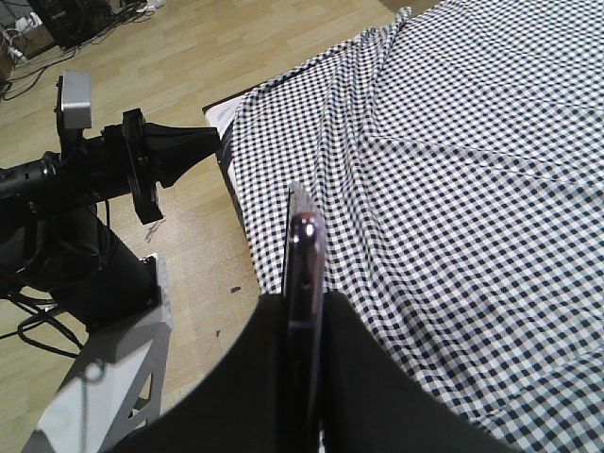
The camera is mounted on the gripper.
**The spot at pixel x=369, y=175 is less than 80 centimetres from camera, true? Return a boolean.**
False

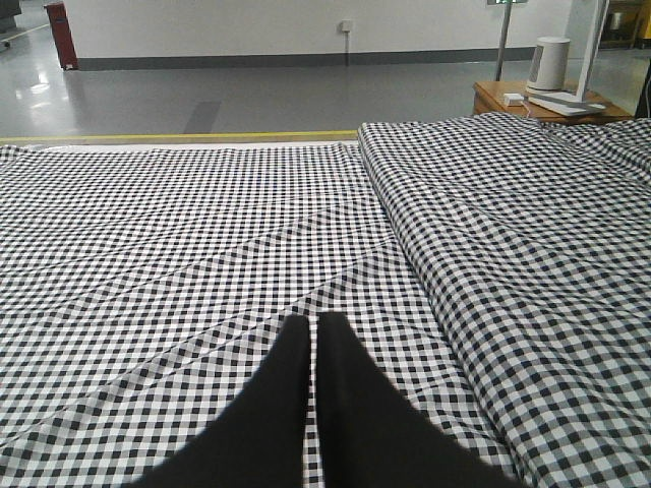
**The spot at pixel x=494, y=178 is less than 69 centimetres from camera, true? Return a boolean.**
False

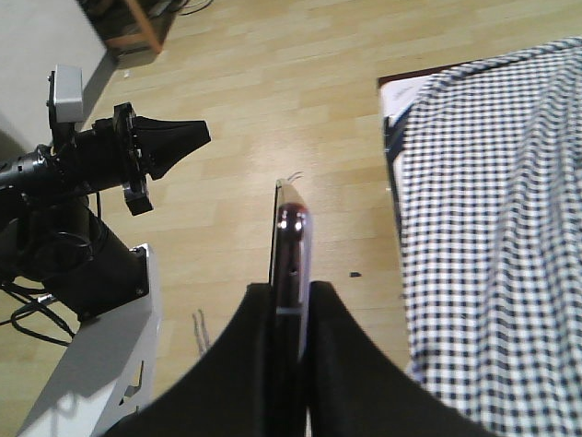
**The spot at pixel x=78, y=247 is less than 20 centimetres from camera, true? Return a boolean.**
False

